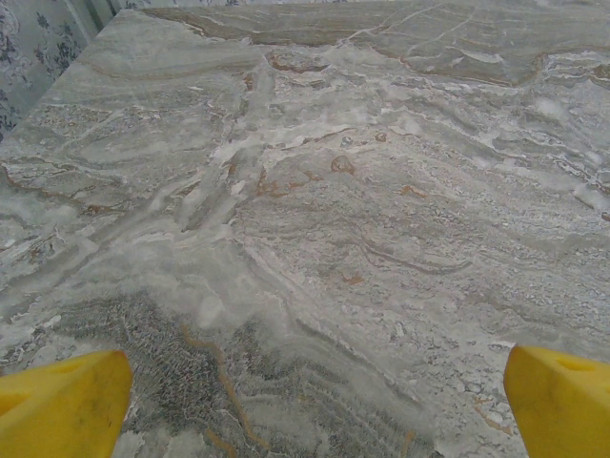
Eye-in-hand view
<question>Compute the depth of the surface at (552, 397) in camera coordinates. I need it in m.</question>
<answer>~0.075 metres</answer>
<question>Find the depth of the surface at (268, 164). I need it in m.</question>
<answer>~0.223 metres</answer>
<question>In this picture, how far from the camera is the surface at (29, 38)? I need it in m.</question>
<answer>~0.337 metres</answer>
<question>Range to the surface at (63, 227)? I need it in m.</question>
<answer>~0.203 metres</answer>
